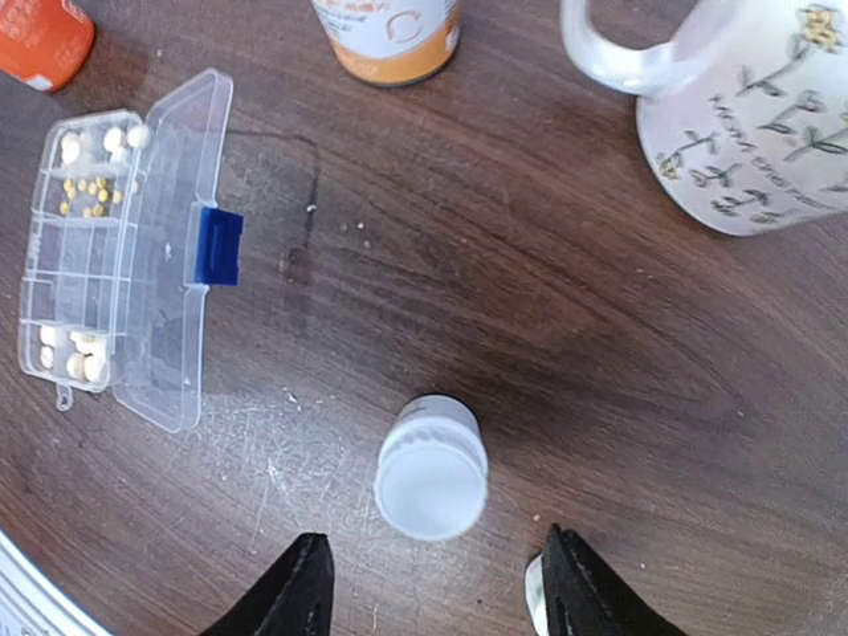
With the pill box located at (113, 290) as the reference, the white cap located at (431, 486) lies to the right in the picture.
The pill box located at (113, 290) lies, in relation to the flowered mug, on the left side of it in the image.
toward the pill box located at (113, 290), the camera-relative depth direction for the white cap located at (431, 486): farther
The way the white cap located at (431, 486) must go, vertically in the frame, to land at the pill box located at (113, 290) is up.
